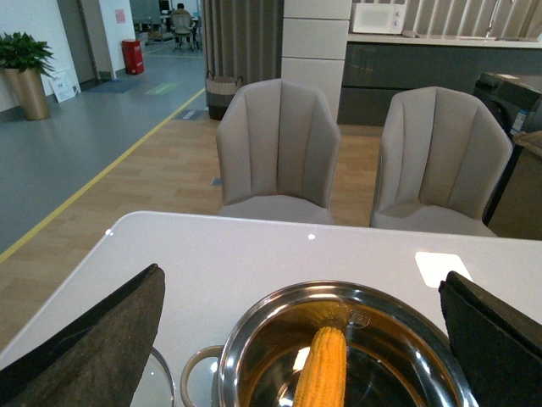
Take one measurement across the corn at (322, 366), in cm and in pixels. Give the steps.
True span: about 4.2 cm
Edge pixels: (304, 366), (345, 368)
Span in pixels = sqrt((345 - 304)^2 + (368 - 366)^2) = 41 px
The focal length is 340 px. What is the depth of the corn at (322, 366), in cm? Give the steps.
Depth = focal length * true span / span in pixels = 340 * 4.2 / 41 = 34.8 cm
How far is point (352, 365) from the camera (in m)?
0.414
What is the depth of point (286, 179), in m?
1.463
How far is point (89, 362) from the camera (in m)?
0.066
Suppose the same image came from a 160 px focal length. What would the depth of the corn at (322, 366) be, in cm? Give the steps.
Depth = focal length * true span / span in pixels = 160 * 4.2 / 41 = 16.4 cm
